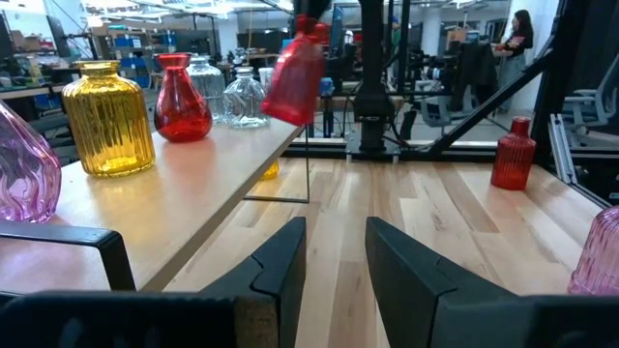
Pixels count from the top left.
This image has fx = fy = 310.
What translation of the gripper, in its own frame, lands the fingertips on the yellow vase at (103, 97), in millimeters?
left by 177, up by 30, forward by 158
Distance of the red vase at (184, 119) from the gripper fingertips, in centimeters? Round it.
32
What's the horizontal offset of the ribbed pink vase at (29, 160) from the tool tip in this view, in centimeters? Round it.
left by 18
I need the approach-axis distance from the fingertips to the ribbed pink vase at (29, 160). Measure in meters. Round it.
0.08
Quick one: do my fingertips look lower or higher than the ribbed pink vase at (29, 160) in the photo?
lower
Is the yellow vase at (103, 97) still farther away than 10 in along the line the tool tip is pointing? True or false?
false
